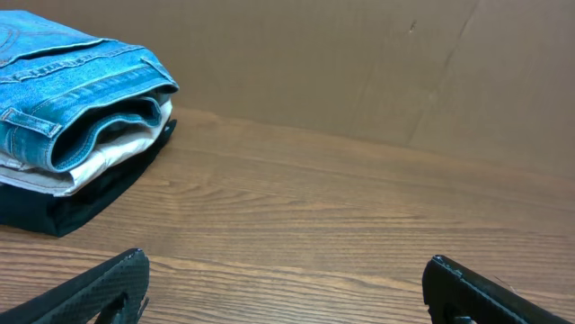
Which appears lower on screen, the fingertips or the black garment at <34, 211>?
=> the fingertips
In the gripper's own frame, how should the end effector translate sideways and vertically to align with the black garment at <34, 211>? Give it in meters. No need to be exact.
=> left 0.23 m, down 0.08 m
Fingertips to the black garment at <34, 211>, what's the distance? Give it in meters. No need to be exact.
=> 0.29 m
